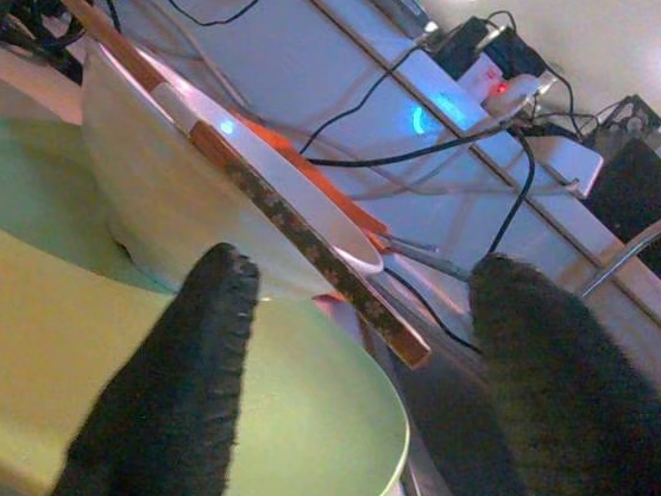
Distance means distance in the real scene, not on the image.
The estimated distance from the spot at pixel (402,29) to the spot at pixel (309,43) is 107 mm.
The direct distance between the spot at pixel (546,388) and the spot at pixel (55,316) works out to 135 mm.
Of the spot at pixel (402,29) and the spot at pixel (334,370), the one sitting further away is the spot at pixel (402,29).
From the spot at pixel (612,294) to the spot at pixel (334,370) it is 570 mm.
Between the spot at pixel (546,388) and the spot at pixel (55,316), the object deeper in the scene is the spot at pixel (55,316).
